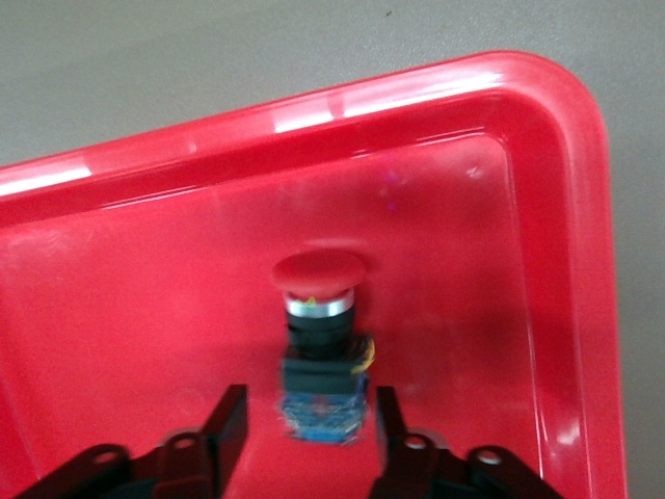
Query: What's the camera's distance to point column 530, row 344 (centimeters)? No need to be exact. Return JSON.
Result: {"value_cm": 18}
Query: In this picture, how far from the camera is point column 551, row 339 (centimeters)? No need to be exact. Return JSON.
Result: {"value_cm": 17}
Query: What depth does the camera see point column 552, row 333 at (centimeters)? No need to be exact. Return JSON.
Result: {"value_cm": 16}
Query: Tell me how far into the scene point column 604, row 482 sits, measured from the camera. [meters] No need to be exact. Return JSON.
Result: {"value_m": 0.16}
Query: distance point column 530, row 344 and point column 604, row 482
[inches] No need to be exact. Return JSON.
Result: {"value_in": 2}
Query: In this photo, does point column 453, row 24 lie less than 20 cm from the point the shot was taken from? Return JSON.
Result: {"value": true}
